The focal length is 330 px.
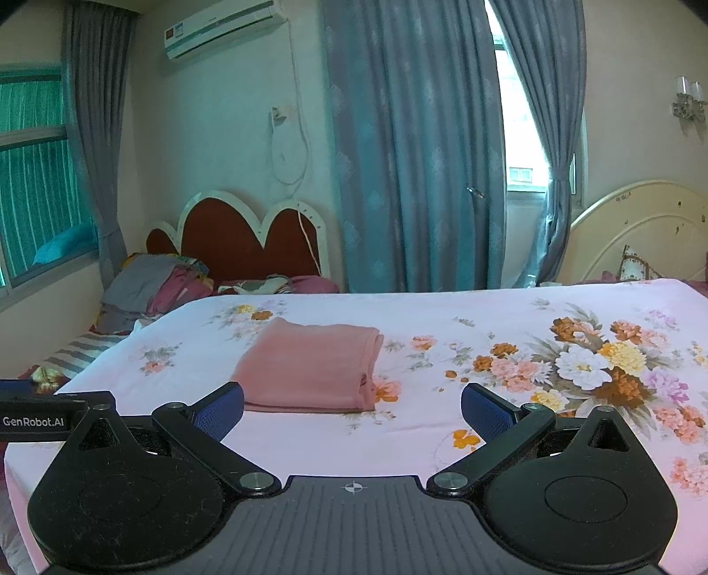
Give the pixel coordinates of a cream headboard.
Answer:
[641,230]

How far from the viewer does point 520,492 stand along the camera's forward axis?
0.161 feet

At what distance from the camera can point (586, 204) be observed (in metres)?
1.41

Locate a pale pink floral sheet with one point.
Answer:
(508, 319)

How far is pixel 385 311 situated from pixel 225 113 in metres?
1.69

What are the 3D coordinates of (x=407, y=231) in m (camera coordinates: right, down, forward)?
(0.272, -0.367, 1.601)

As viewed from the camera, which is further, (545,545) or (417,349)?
(417,349)

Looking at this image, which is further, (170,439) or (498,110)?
(498,110)

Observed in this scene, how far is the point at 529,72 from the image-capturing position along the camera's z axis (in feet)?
3.73

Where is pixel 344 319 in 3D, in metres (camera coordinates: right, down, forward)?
(-0.020, 0.034, 0.785)

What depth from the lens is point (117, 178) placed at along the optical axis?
5.777 ft

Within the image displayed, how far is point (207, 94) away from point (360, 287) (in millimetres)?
1581

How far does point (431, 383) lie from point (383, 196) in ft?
4.00

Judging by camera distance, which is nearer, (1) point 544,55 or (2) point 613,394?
(2) point 613,394

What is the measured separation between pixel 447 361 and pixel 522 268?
50.56 inches

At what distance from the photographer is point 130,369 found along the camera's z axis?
0.59 m

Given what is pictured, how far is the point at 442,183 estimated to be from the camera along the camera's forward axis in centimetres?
146.4

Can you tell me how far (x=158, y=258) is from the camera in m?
1.73

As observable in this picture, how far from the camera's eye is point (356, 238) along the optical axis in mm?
1660
